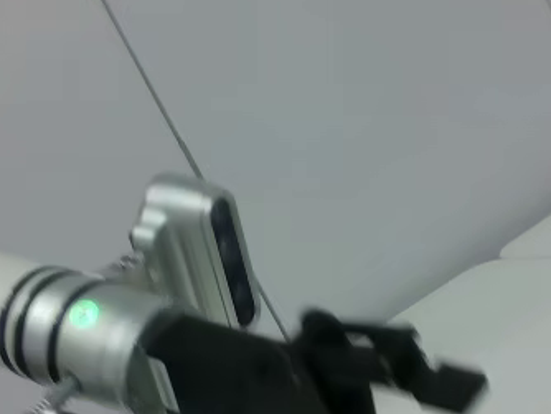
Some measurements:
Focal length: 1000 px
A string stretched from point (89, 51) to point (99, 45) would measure 0.01 m.
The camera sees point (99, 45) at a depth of 0.84 m.
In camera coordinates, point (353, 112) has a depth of 0.92 m.
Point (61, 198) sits 0.82 m from the camera.
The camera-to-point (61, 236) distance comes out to 0.82 m.
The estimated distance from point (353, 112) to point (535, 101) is 0.19 m.
